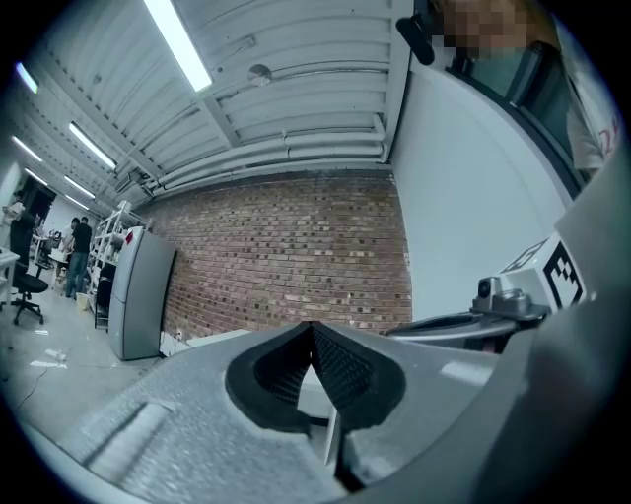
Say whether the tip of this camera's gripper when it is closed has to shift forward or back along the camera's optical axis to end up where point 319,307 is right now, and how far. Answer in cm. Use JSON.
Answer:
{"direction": "forward", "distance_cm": 106.9}

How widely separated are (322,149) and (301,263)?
120.0 centimetres

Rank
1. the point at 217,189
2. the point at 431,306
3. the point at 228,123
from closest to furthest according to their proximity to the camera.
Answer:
1. the point at 431,306
2. the point at 228,123
3. the point at 217,189

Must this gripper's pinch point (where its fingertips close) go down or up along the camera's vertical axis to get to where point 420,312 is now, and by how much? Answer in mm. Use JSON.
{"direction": "down", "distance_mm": 430}

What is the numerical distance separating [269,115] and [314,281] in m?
1.896

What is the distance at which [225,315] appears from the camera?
49.90 inches

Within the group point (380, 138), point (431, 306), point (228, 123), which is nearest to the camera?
point (431, 306)

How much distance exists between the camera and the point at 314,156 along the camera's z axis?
59.58 inches

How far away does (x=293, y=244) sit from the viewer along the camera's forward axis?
1403mm

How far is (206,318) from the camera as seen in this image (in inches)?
50.49

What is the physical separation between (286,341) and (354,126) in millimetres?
2099

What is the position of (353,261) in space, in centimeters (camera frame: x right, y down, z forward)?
(36.3, 10.5, 126.5)

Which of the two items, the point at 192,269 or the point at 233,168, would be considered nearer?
the point at 192,269

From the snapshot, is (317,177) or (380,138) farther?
(317,177)

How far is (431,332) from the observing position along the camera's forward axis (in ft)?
0.283

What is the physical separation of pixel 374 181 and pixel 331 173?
49.9 cm

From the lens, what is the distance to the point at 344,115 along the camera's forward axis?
132.3 centimetres

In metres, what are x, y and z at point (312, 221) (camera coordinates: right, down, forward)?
(0.004, -0.271, 1.454)

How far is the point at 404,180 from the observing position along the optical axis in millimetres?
1262

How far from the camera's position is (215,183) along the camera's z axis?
1.962m

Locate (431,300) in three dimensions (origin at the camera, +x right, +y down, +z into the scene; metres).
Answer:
(0.819, 0.353, 0.831)

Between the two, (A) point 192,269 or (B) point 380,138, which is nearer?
(B) point 380,138

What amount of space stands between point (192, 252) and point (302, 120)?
6.823 ft

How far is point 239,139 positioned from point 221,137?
0.285 m

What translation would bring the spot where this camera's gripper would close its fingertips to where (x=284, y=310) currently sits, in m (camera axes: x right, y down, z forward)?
(-0.241, 0.473, 1.104)

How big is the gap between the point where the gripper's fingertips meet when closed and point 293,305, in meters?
1.198

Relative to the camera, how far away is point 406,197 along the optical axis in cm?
125.0
